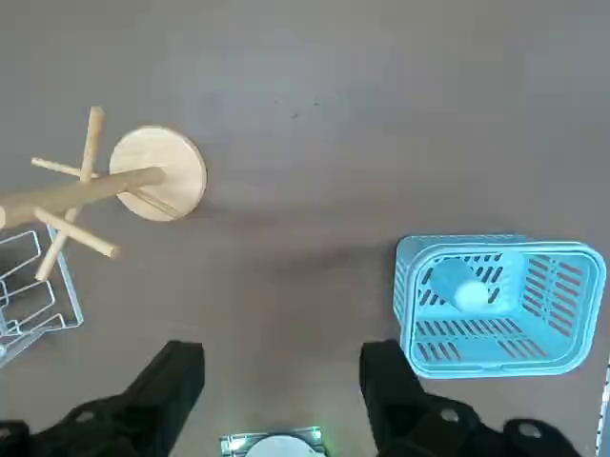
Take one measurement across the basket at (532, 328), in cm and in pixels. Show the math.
Real size ≈ 21.6 cm
Edge pixels: (499, 235), (499, 376)
Size in the image = 376 - 235 = 141 px
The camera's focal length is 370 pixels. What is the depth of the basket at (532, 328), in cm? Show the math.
Distance from the camera = focal length · real size / size in the image = 370 · 21.6 / 141 = 56.7 cm
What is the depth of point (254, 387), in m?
0.70
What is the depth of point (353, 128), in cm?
58.8
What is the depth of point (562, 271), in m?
0.56
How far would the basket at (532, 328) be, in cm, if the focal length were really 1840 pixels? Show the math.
Distance from the camera = focal length · real size / size in the image = 1840 · 21.6 / 141 = 281.9 cm
